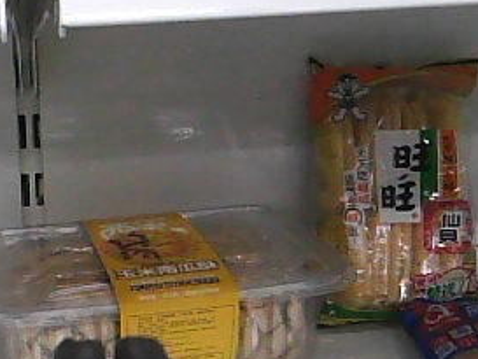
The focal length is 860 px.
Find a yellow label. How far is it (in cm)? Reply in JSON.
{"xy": [174, 288], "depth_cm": 51.4}
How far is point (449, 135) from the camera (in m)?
0.661
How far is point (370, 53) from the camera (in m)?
0.699
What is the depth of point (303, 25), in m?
0.689
